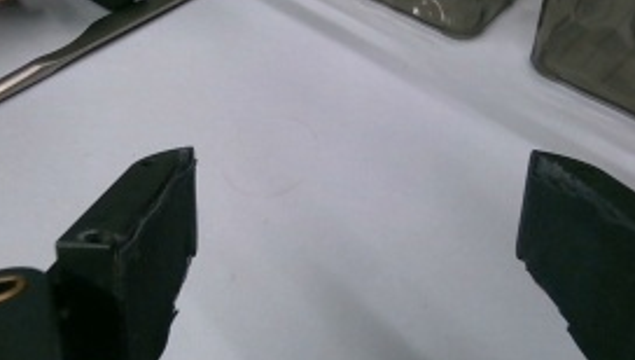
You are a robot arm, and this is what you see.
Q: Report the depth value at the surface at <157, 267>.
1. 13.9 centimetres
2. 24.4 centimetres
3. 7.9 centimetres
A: 3
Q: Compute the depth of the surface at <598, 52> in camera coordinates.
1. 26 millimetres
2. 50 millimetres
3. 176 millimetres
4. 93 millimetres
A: 3
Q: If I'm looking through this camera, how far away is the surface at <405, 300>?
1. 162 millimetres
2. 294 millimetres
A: 1
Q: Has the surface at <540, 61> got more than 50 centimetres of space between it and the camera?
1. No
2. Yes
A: 1
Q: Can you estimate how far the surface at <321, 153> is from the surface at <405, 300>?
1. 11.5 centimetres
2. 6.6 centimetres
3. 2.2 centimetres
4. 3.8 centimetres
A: 2
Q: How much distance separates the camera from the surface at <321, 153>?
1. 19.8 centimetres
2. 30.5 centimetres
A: 1
